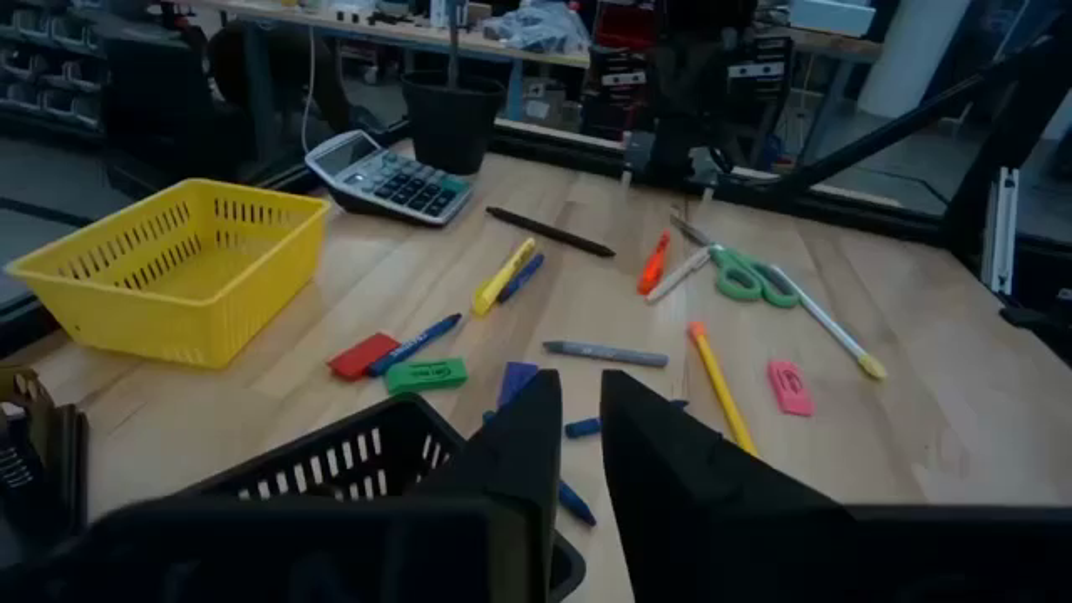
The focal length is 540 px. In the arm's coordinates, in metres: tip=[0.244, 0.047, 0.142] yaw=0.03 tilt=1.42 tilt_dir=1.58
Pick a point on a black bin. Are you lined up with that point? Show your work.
Black bin: pixel (362, 461)
Spot straight below the gripper: below the picture
Offset right in the picture ≈ -0.073 m
Offset up in the picture ≈ 0.090 m
Picture right, in the arm's axes = (cos(yaw), sin(yaw)) = (cos(0.03), sin(0.03)) = (1.000, 0.030)
Picture up, in the arm's axes = (-sin(yaw), cos(yaw)) = (-0.030, 1.000)
Move = offset right · picture right + offset up · picture up = -0.073 · (1.000, 0.030) + 0.090 · (-0.030, 1.000) = (-0.076, 0.088) m
Target = tip + move = (0.244, 0.047) + (-0.076, 0.088) = (0.168, 0.135) m
Distance to move = √((-0.076)² + 0.088²) = 0.116 m
Lined up (within 0.02 m)? 0.116 ≥ 0.02, so no
